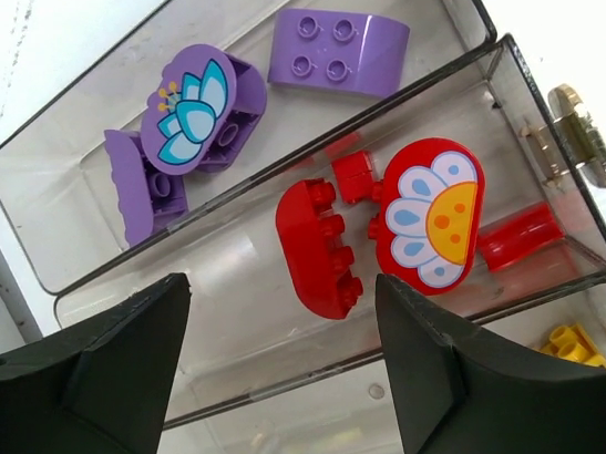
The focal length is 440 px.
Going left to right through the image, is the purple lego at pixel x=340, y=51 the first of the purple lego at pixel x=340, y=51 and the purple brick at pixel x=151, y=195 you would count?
no
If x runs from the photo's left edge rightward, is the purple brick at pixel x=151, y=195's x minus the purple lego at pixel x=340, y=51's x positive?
no
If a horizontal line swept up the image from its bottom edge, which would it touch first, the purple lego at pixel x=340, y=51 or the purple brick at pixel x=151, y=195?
the purple brick
